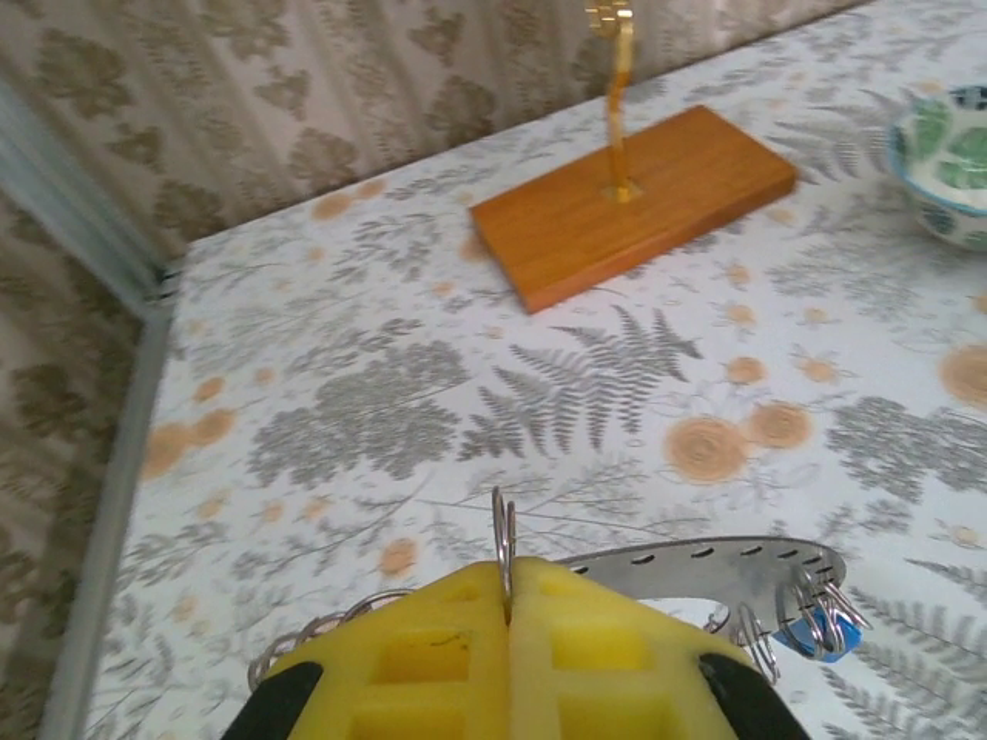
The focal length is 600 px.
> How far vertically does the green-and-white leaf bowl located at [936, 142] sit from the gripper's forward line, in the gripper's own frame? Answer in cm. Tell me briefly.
Shift 3.8 cm up to line up.
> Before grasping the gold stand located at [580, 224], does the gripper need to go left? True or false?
false
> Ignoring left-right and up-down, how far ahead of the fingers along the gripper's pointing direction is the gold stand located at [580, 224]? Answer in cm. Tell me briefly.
I'd say 36.5 cm.
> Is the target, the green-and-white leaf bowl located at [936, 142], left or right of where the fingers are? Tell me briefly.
Right for the green-and-white leaf bowl located at [936, 142].
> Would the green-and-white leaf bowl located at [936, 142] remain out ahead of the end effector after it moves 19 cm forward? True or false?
true
